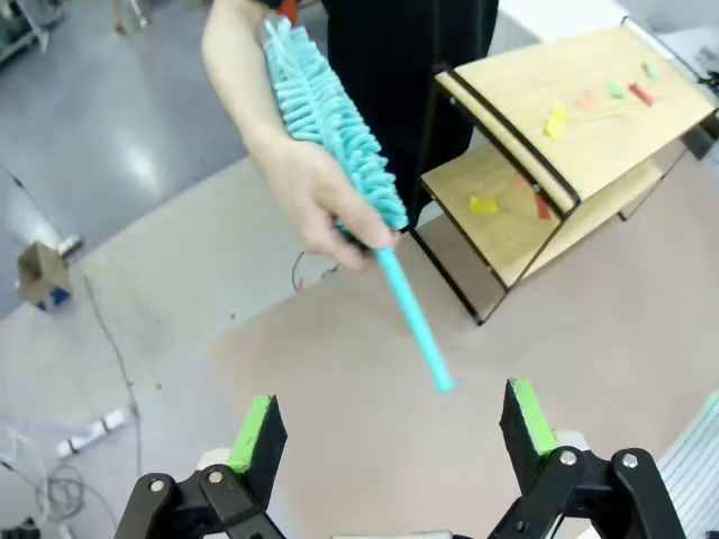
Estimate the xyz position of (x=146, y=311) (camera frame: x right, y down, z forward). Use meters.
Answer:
(-0.956, 0.155, 1.616)

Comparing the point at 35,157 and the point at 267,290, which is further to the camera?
the point at 35,157

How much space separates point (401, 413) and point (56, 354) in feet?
5.892

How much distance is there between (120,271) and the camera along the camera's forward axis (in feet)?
5.597

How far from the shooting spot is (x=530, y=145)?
0.333 m

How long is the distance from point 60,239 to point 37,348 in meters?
0.578

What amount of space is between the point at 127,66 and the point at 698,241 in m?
3.113

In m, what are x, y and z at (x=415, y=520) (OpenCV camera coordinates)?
(0.075, 0.357, 0.521)

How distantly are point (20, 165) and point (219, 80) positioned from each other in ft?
8.849

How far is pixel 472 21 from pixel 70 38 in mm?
3799

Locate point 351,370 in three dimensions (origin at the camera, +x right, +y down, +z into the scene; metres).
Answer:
(-0.020, 0.143, 0.613)

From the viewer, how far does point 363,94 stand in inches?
28.15

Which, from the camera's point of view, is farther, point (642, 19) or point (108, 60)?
point (108, 60)

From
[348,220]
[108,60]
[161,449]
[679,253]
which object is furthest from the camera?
[108,60]

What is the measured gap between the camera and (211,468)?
3.69 inches

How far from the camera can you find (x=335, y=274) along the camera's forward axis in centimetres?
67.5

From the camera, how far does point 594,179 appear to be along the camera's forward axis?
1.099 feet

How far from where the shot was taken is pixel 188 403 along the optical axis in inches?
57.14

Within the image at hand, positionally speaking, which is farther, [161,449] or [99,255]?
[99,255]

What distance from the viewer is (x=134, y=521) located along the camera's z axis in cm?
7.2

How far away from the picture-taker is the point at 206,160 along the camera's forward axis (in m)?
1.847

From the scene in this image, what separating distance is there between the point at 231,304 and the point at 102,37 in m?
2.706

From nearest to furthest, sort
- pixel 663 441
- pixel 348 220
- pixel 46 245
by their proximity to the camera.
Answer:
pixel 348 220 → pixel 663 441 → pixel 46 245
